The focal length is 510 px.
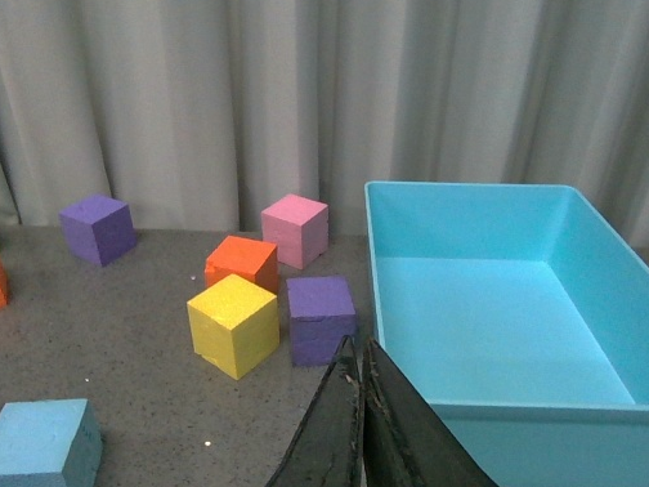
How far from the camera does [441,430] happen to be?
74 mm

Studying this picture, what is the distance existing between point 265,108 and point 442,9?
23.7 cm

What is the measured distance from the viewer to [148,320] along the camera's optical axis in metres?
0.534

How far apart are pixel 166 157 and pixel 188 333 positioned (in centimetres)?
24.9

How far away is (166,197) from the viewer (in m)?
0.681

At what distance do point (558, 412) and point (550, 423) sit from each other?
0.011 meters

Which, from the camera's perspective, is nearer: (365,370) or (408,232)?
(365,370)

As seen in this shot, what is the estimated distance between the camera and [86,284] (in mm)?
587

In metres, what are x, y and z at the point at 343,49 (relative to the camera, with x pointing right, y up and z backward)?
(0.022, 0.235, -0.616)

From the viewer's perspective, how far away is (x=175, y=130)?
0.622 m

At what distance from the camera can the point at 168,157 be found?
0.647 metres

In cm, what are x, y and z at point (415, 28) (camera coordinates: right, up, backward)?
(10.2, 24.3, -57.8)

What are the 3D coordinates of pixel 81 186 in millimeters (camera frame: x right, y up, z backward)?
(-321, 76, -661)

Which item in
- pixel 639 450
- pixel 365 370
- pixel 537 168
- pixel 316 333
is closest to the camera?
pixel 365 370

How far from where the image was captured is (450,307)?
22.02 inches

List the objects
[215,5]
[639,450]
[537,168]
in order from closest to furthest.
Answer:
[639,450], [215,5], [537,168]

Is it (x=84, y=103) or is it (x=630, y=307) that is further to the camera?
(x=84, y=103)

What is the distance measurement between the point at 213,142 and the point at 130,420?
34.8 cm

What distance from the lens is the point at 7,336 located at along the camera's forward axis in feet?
1.664

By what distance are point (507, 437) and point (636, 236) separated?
497 mm

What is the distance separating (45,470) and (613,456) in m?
0.370

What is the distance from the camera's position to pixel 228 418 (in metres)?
0.427

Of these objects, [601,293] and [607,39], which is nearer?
[601,293]
